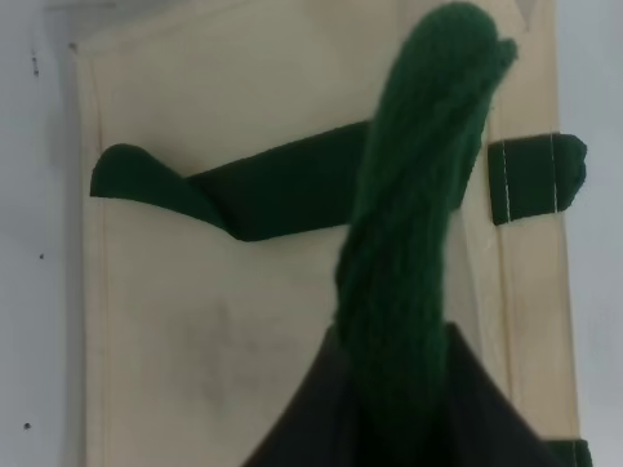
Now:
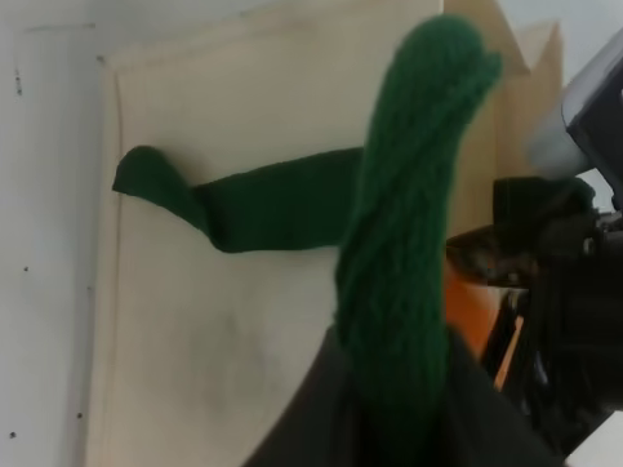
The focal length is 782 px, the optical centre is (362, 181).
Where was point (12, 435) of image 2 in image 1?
[23, 424]
